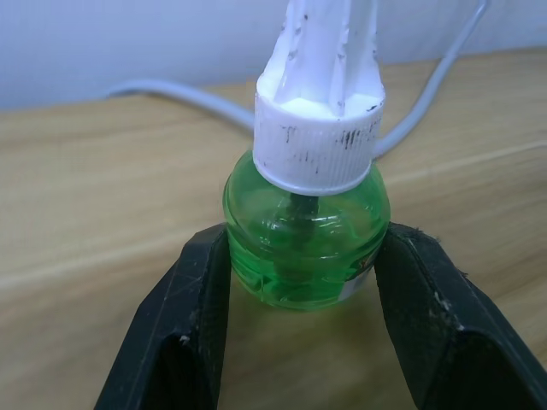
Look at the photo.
**Question:** How far into the scene is the point at (109, 245), counting from the camera?
**Answer:** ~11 cm.

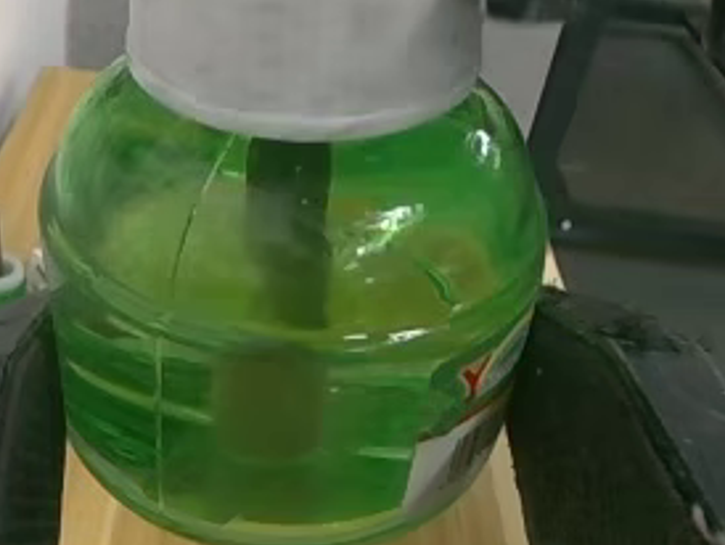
**Question:** How far into the scene is the point at (292, 263), counting from the camera?
**Answer:** ~8 cm.

